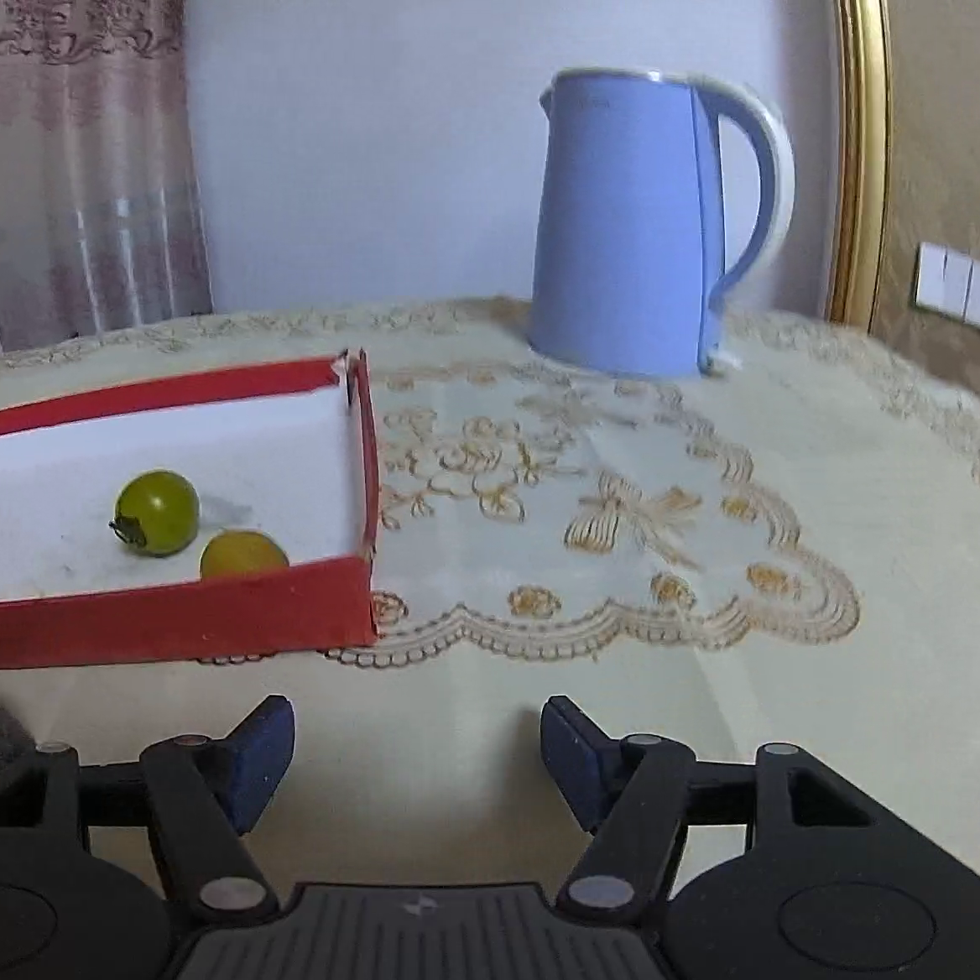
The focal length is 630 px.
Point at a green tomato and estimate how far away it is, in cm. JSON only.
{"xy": [155, 520], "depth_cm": 22.3}
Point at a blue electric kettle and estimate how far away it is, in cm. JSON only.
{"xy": [631, 282], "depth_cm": 38.3}
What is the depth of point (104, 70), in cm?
82.6
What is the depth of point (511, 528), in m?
0.25
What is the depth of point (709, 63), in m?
0.64
